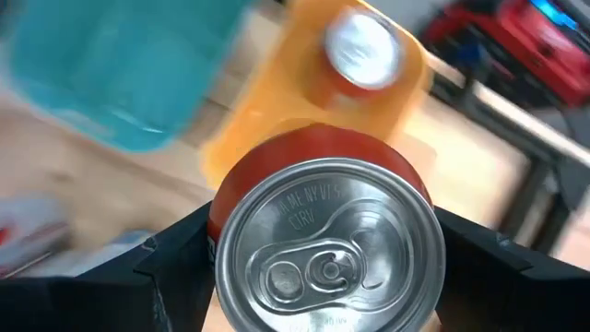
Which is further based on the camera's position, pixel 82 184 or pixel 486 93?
pixel 486 93

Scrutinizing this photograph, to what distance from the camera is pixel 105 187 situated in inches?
12.60

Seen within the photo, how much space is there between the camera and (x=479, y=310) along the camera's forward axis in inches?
2.73

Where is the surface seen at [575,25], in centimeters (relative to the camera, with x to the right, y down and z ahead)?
(81.5, -40.1, 85.9)

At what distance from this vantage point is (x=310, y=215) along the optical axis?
7.2 cm

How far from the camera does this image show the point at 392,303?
7.2 cm

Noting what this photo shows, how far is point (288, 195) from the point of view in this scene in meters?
0.072

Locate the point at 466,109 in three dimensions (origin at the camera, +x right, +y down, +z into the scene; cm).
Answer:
(19.6, -6.2, 33.7)

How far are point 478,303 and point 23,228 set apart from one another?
0.408 metres

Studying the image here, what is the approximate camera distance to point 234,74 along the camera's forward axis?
0.328 m

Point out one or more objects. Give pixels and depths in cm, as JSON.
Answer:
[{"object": "red soda can", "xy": [322, 244], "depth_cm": 7.2}]

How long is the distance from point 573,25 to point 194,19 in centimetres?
109.1

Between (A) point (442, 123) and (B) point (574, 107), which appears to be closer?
(A) point (442, 123)

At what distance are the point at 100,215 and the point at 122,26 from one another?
0.201 m

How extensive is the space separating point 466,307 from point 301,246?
0.144 feet

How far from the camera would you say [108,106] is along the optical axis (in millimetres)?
310

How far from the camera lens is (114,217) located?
323 millimetres

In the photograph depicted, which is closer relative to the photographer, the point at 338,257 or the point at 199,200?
the point at 338,257
